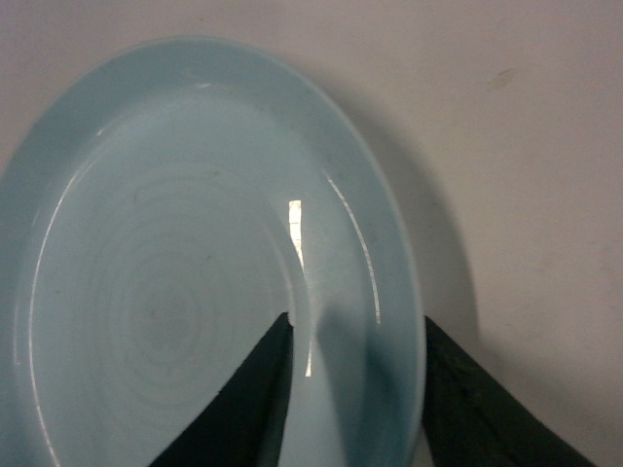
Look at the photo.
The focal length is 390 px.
1. Where along the depth axis is point [418, 157], counting from the camera? Round it.
approximately 10 cm
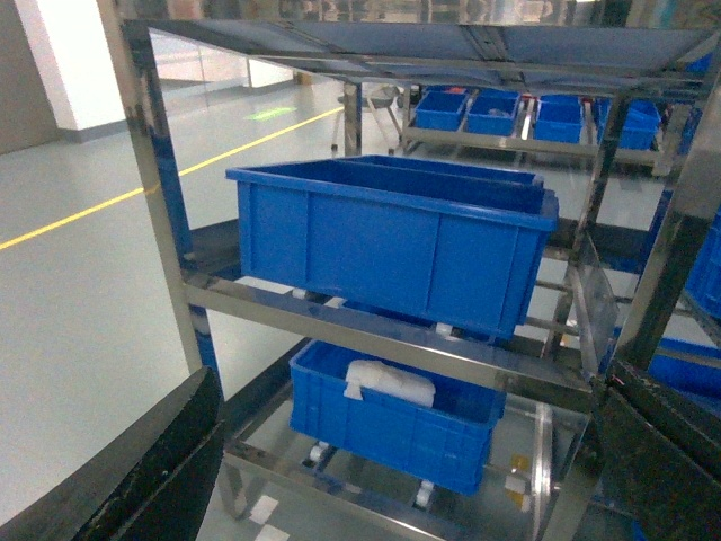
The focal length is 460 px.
2. Where along the depth axis is point [521, 194], counting from the camera? Round it.
approximately 86 cm
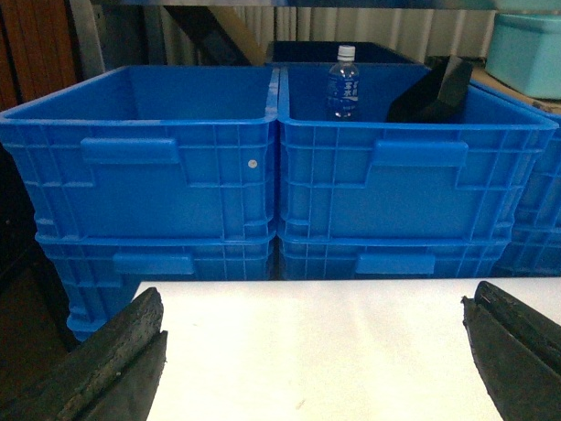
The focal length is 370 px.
3. Where along the depth axis is point [267, 250], counting from the camera? Round it.
approximately 48 cm
